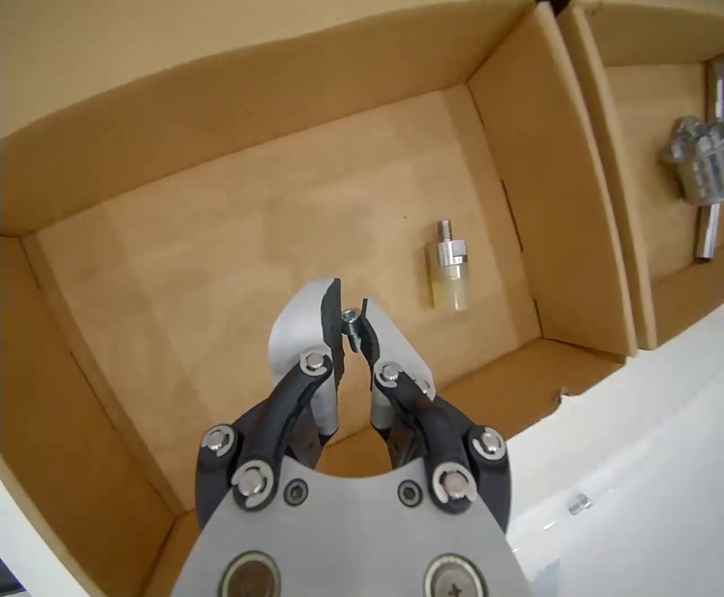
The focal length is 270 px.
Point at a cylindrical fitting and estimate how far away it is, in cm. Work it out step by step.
Location: (449, 275)
Endpoints: (442, 219), (453, 311)
Size in pixels = sqrt((453 - 442)^2 + (311 - 219)^2) = 93 px
Physical size: about 6.1 cm
Depth = focal length * physical size / size in pixels = 270 * 6.1 / 93 = 17.7 cm
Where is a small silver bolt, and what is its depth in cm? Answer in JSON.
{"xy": [352, 329], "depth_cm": 12.8}
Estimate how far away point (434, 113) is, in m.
0.180
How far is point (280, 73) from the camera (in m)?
0.117
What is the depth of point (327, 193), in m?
0.172
